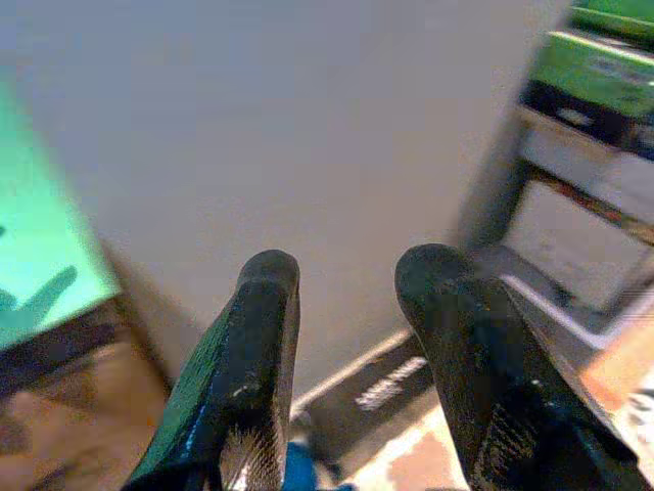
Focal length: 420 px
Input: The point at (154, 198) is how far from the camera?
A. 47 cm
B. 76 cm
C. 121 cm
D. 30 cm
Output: D
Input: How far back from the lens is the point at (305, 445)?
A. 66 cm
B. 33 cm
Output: A
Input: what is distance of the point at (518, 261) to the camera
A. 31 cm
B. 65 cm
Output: B
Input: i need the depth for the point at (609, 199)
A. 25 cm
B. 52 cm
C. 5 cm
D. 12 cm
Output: B
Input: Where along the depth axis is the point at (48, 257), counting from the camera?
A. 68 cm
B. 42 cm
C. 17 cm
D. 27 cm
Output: D
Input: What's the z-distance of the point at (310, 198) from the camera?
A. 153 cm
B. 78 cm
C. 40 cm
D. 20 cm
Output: C
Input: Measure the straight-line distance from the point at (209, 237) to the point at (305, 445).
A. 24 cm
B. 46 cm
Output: B
